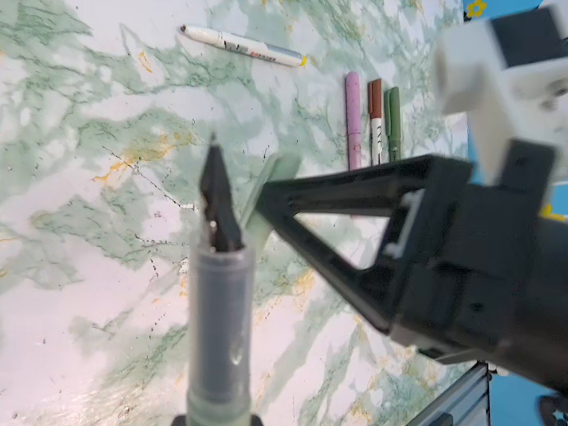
Find the real distance, not the image one, between the point at column 235, row 138 and the point at column 197, row 64.
Answer:
5.5cm
Distance of the point at column 173, row 68 from the lens?
Answer:
23.9cm
Based on this photo, what's the distance between the point at column 44, row 18 and the point at column 196, row 75?
Answer:
9.9cm
